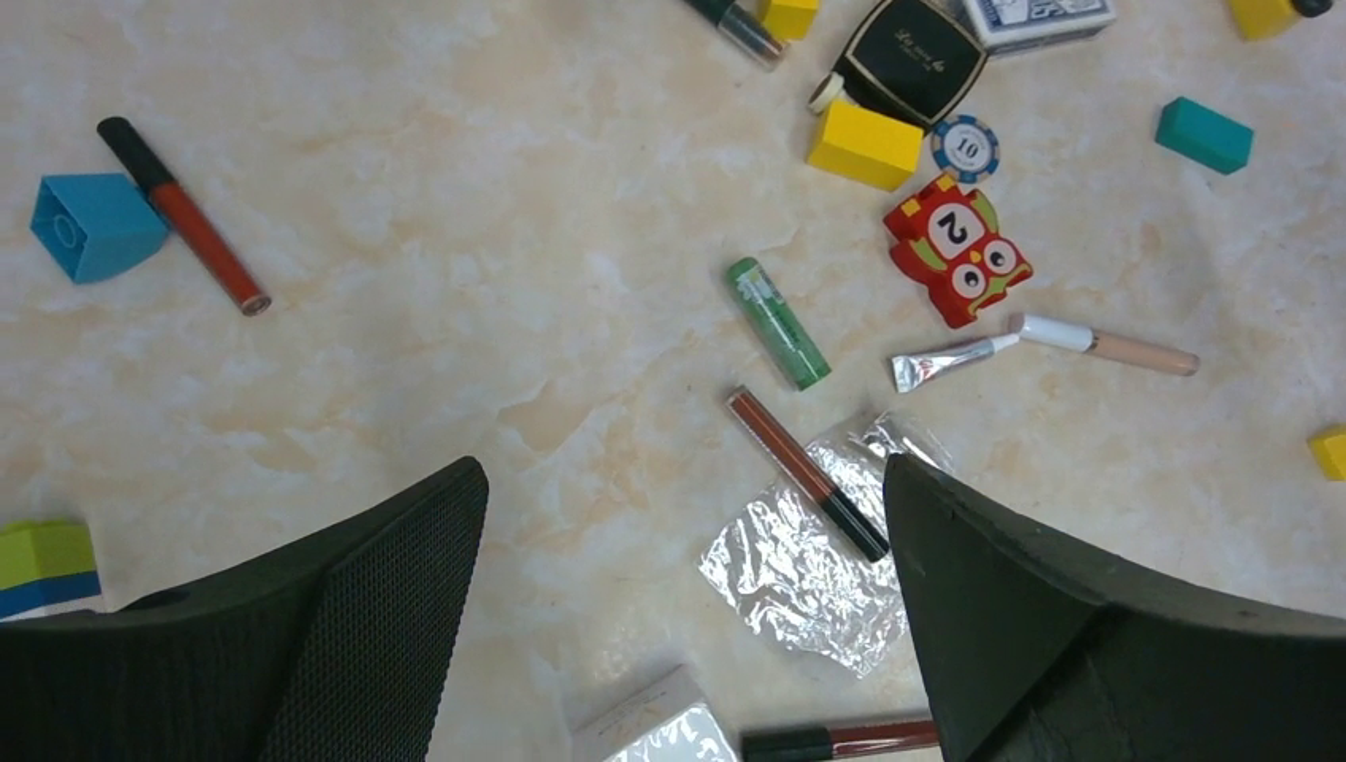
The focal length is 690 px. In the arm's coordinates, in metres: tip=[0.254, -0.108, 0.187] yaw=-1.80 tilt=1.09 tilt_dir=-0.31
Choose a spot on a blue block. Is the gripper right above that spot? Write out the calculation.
Blue block: pixel (100, 229)
Going straight down, the gripper lands at: (625, 503)
Offset right in the picture ≈ -0.217 m
Offset up in the picture ≈ 0.107 m
Picture right, in the arm's axes = (cos(yaw), sin(yaw)) = (cos(-1.80), sin(-1.80)) = (-0.227, -0.974)
Picture up, in the arm's axes = (-sin(yaw), cos(yaw)) = (0.974, -0.227)
Move = offset right × picture right + offset up × picture up = -0.217 × (-0.227, -0.974) + 0.107 × (0.974, -0.227) = (0.153, 0.187) m
New position = tip + move = (0.254, -0.108) + (0.153, 0.187) = (0.407, 0.079) m
Length of the move = √(0.153² + 0.187²) = 0.242 m
Lined up (within 0.02 m)? 0.242 ≥ 0.02, so no
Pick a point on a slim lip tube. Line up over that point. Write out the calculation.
Slim lip tube: pixel (749, 411)
Going straight down, the gripper lands at: (625, 503)
Offset right in the picture ≈ 0.057 m
Offset up in the picture ≈ 0.043 m
Picture right, in the arm's axes = (cos(yaw), sin(yaw)) = (cos(-1.80), sin(-1.80)) = (-0.227, -0.974)
Picture up, in the arm's axes = (-sin(yaw), cos(yaw)) = (0.974, -0.227)
Move = offset right × picture right + offset up × picture up = 0.057 × (-0.227, -0.974) + 0.043 × (0.974, -0.227) = (0.029, -0.065) m
New position = tip + move = (0.254, -0.108) + (0.029, -0.065) = (0.283, -0.173) m
Length of the move = √(0.029² + (-0.065)²) = 0.071 m
Lined up before moving (within 0.02 m)? 0.071 ≥ 0.02, so no
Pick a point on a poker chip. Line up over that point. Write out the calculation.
Poker chip: pixel (965, 143)
Going straight down, the gripper lands at: (625, 503)
Offset right in the picture ≈ 0.182 m
Offset up in the picture ≈ 0.194 m
Picture right, in the arm's axes = (cos(yaw), sin(yaw)) = (cos(-1.80), sin(-1.80)) = (-0.227, -0.974)
Picture up, in the arm's axes = (-sin(yaw), cos(yaw)) = (0.974, -0.227)
Move = offset right × picture right + offset up × picture up = 0.182 × (-0.227, -0.974) + 0.194 × (0.974, -0.227) = (0.148, -0.221) m
New position = tip + move = (0.254, -0.108) + (0.148, -0.221) = (0.402, -0.329) m
Length of the move = √(0.148² + (-0.221)²) = 0.266 m
Lined up before moving (within 0.02 m)? 0.266 ≥ 0.02, so no
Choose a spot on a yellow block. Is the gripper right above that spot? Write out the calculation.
Yellow block: pixel (867, 146)
Going straight down, the gripper lands at: (625, 503)
Offset right in the picture ≈ 0.114 m
Offset up in the picture ≈ 0.175 m
Picture right, in the arm's axes = (cos(yaw), sin(yaw)) = (cos(-1.80), sin(-1.80)) = (-0.227, -0.974)
Picture up, in the arm's axes = (-sin(yaw), cos(yaw)) = (0.974, -0.227)
Move = offset right × picture right + offset up × picture up = 0.114 × (-0.227, -0.974) + 0.175 × (0.974, -0.227) = (0.145, -0.151) m
New position = tip + move = (0.254, -0.108) + (0.145, -0.151) = (0.399, -0.259) m
Length of the move = √(0.145² + (-0.151)²) = 0.209 m
Lined up (within 0.02 m)? 0.209 ≥ 0.02, so no
